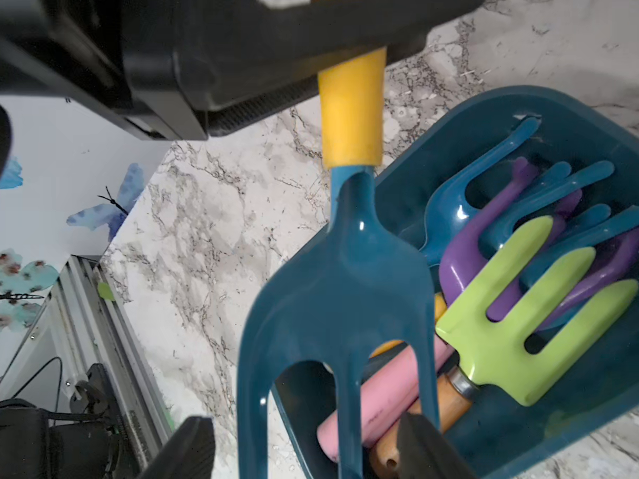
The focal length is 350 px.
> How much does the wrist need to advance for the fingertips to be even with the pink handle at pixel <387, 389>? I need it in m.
It's 0.099 metres.
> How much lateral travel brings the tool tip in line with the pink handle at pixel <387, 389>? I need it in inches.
2.3 inches right to line up with the pink handle at pixel <387, 389>.
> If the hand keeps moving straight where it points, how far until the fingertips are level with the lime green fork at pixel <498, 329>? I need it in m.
I'd say 0.104 metres.
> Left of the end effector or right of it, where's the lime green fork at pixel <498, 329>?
Right.
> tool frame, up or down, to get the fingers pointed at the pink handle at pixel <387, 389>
In the gripper frame, the vertical direction toward the pink handle at pixel <387, 389> is down.
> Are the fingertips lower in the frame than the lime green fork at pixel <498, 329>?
Yes.
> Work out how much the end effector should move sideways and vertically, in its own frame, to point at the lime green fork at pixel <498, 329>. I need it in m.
Aligning the claw with the lime green fork at pixel <498, 329> in the end effector's frame takes 0.120 metres right and 0.052 metres down.
